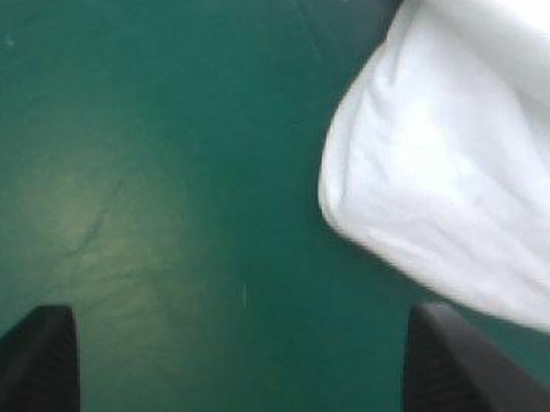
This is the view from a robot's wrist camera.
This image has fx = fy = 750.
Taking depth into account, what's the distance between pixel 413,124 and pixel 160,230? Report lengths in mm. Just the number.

72

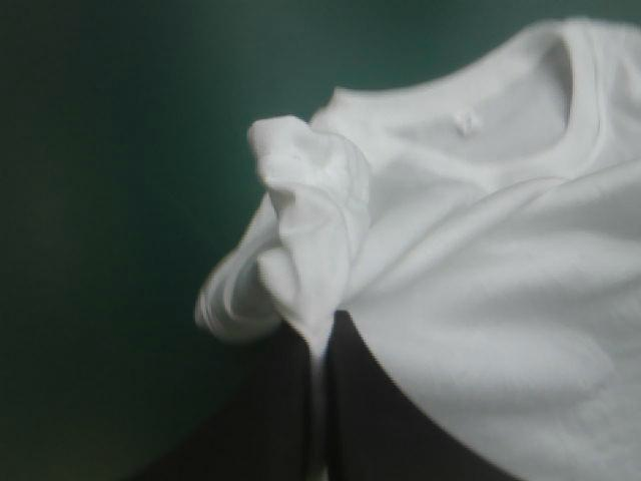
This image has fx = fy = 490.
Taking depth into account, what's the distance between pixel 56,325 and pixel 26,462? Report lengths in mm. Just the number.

75

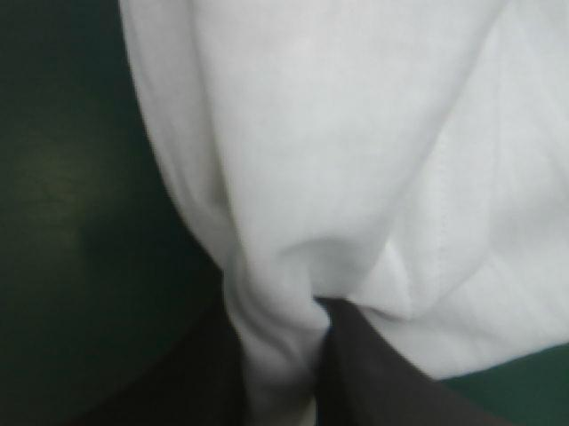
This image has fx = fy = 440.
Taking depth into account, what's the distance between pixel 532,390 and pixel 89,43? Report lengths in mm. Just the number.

145

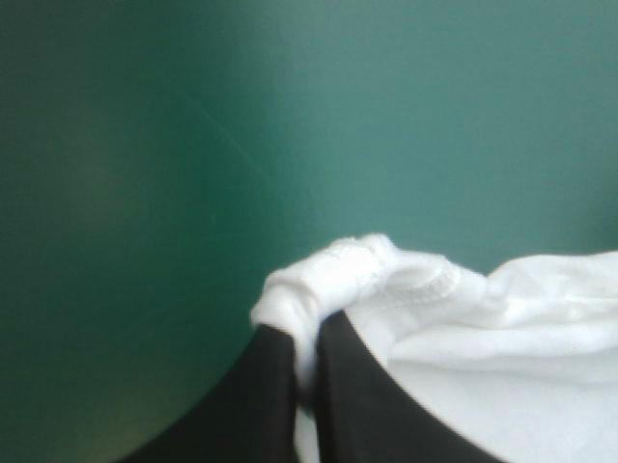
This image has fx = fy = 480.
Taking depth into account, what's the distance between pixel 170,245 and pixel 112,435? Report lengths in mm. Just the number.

90

